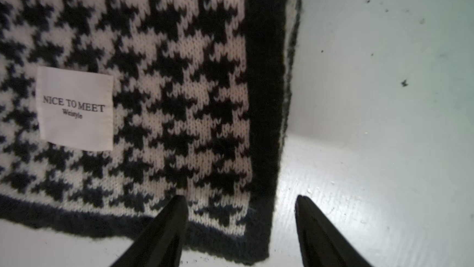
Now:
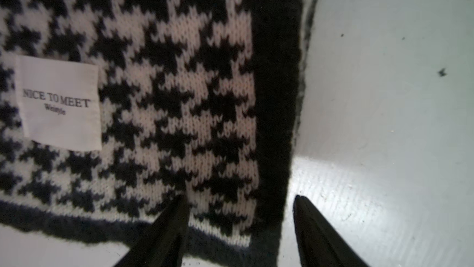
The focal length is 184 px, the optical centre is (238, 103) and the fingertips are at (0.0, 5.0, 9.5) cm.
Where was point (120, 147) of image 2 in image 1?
[129, 147]
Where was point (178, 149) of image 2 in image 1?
[182, 148]
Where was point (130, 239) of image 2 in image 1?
[135, 232]
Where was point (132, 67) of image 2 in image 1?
[144, 78]
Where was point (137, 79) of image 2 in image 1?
[148, 87]
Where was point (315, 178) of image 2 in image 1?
[302, 176]
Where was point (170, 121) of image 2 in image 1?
[176, 124]
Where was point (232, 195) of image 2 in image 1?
[229, 188]
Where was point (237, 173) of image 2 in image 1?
[233, 169]
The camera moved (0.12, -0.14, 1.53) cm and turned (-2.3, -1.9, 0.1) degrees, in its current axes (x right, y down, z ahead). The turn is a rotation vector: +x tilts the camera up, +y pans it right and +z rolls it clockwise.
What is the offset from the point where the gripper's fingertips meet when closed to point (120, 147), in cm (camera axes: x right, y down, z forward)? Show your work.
Match in image 1: (129, 147)
Lens distortion: small
Without the rotation = (129, 147) rotated by (2.3, 1.9, -0.1) degrees = (138, 139)
Parallax in x = 138 - 120 = 18 px
Pixels from centre = 138 - 238 = -100 px
Depth = (focal length * move right - pixels from centre * move ahead) / parallax = (184 * 0.12 - (-100) * 1.53) / 18 = (22.08 - (-153)) / 18 = 175.08 / 18 = 9.7 cm
Right of the camera = (x - centre x) * depth / focal length = (120 - 238) * 9.7 / 184 = -6.2 cm
Down from the camera = (y - centre y) * depth / focal length = (147 - 103) * 9.7 / 184 = 2.3 cm
From the fingertips = (right, down, depth) - fingertips = (-6.2, 2.3, 9.7) - (0.0, 5.0, 9.5) = (-6.2, -2.7, 0.2) cm
Is that point where the fingertips would close? no
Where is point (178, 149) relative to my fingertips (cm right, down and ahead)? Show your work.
Match in image 1: (182, 148)
Lens distortion: small
Without the rotation = (182, 148) rotated by (2.3, 1.9, -0.1) degrees = (189, 140)
Parallax in x = 189 - 178 = 11 px
Pixels from centre = 189 - 238 = -49 px
Depth = (focal length * move right - pixels from centre * move ahead) / parallax = (184 * 0.12 - (-49) * 1.53) / 11 = (22.08 - (-74.97)) / 11 = 97.05 / 11 = 8.8 cm
Right of the camera = (x - centre x) * depth / focal length = (178 - 238) * 8.8 / 184 = -2.9 cm
Down from the camera = (y - centre y) * depth / focal length = (149 - 103) * 8.8 / 184 = 2.2 cm
From the fingertips = (right, down, depth) - fingertips = (-2.9, 2.2, 8.8) - (0.0, 5.0, 9.5) = (-2.9, -2.8, -0.7) cm
Is that point where the fingertips would close? no
